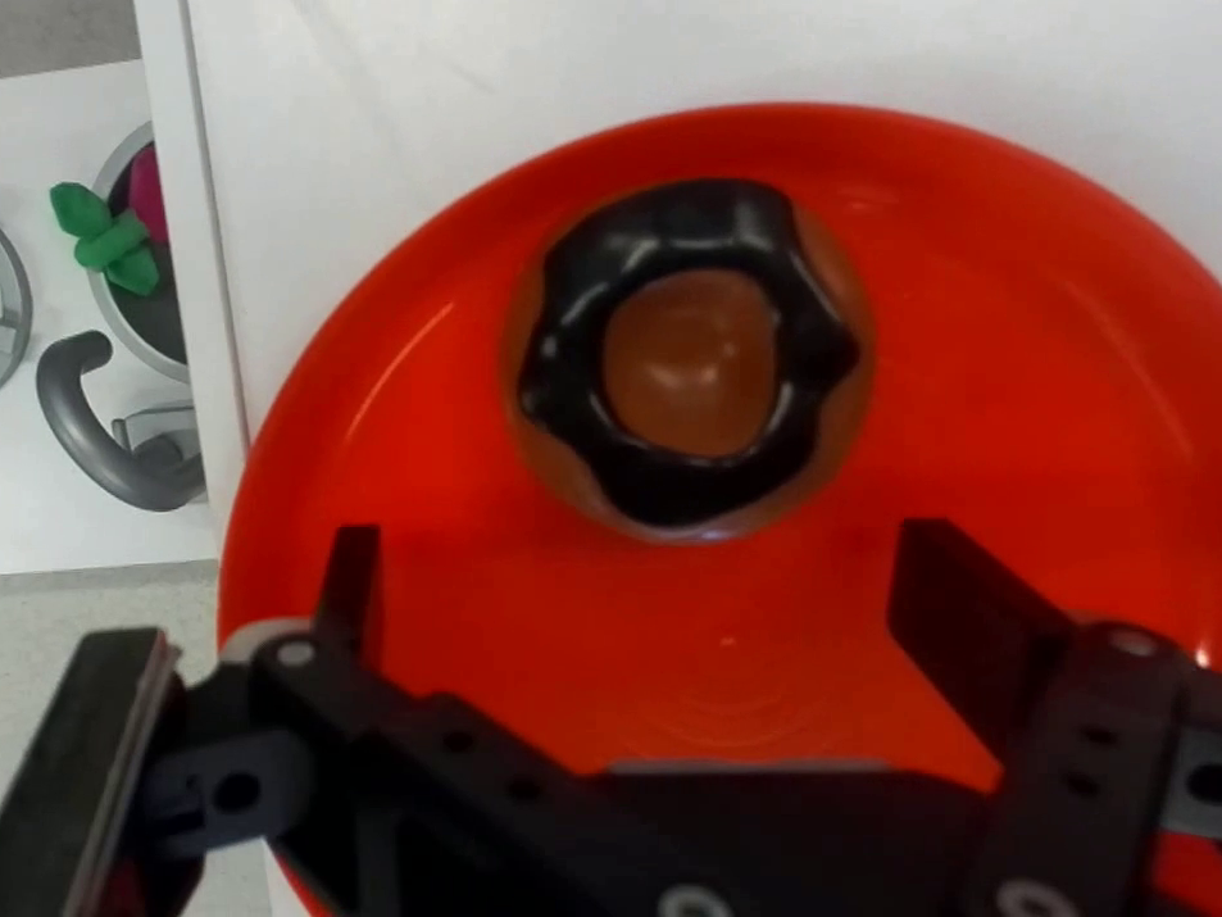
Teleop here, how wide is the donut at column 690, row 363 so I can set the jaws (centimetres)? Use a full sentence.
The donut at column 690, row 363 is approximately 5.8 cm in width.
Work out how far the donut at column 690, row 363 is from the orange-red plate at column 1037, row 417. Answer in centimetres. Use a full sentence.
Taking depth into account, the donut at column 690, row 363 and the orange-red plate at column 1037, row 417 are 6.6 cm apart.
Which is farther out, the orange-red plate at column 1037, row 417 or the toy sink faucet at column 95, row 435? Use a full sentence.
Between the orange-red plate at column 1037, row 417 and the toy sink faucet at column 95, row 435, the more distant from the lens is the toy sink faucet.
